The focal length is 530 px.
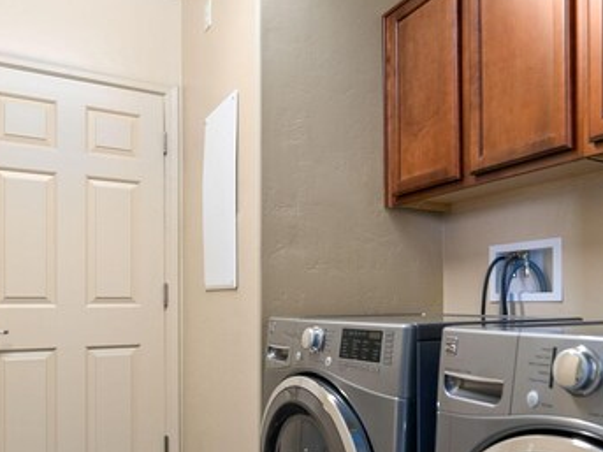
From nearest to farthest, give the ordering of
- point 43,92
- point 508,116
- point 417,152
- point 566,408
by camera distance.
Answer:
point 566,408 < point 508,116 < point 417,152 < point 43,92

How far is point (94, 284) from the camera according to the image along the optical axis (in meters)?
2.41

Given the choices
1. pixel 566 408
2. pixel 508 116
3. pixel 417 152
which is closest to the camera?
pixel 566 408

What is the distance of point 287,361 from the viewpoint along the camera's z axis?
1545mm

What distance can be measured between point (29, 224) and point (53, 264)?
198mm

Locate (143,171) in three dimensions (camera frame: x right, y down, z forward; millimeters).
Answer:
(-746, -254, 2555)

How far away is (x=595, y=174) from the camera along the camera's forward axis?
162 centimetres

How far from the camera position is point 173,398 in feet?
8.23

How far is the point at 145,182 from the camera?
2554mm

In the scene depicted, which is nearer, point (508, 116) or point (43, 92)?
point (508, 116)

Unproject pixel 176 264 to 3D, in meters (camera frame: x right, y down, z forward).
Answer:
(-0.60, 0.19, 2.58)

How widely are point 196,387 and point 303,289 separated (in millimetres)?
859

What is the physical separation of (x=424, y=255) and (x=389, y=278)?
194 millimetres

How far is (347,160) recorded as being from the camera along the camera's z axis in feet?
6.50

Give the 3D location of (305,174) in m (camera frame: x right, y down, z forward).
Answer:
(0.02, -0.18, 1.90)

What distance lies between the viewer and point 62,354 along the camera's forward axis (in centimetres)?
232

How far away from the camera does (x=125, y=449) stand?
7.87 feet

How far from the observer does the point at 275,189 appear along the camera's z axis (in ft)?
6.04

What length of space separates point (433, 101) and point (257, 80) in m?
0.60

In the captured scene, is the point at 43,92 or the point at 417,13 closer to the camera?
the point at 417,13

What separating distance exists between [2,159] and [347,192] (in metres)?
1.48

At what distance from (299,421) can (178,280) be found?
1.30m

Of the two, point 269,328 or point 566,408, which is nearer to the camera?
point 566,408
